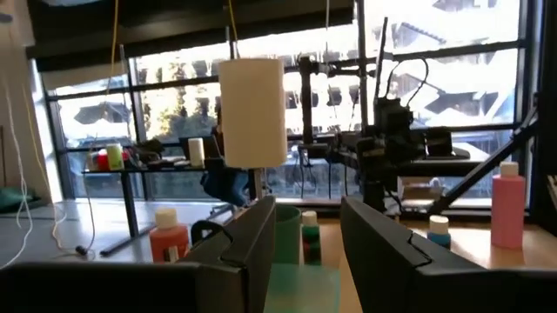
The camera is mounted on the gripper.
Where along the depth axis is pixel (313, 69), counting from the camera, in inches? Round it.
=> 50
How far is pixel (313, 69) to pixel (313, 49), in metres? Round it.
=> 2.23
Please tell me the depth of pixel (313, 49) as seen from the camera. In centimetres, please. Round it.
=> 331
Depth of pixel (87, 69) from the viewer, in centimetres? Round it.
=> 396
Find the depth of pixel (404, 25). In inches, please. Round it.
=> 123
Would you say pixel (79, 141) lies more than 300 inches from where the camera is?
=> No
